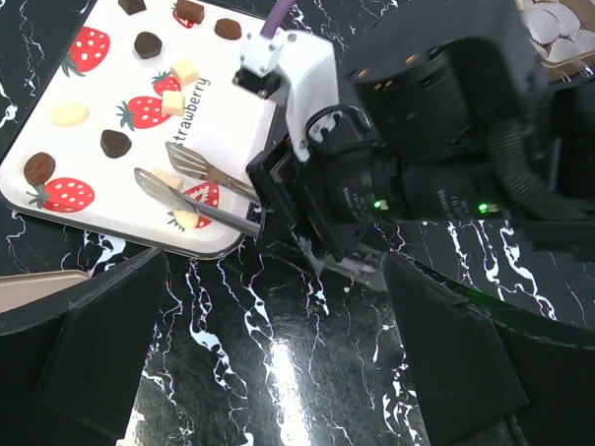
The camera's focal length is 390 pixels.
Please estimate how far the chocolate located at (114, 141) lies ahead of the gripper tips along its pointing axis.
A) 37 inches
B) 10 inches
C) 19 inches
B)
What lateral offset do the fingertips have to make up to be aligned with the chocolate located at (114, 141)?
A) right: 7 inches
B) left: 7 inches
B)
